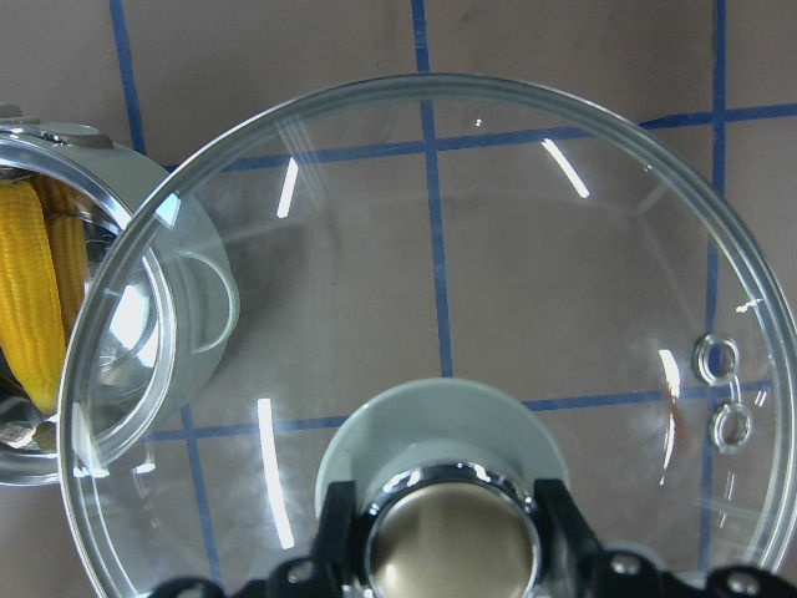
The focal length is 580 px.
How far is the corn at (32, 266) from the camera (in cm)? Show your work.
Physical size ≈ 15.9 cm
Endpoints: (32, 188), (32, 399)
Size in the image = 399 - 188 = 211 px
Depth = focal length * physical size / size in the image = 580 * 15.9 / 211 = 43.7 cm
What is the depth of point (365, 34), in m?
0.46
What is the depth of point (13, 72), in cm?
47.3
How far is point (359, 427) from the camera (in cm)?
15.8
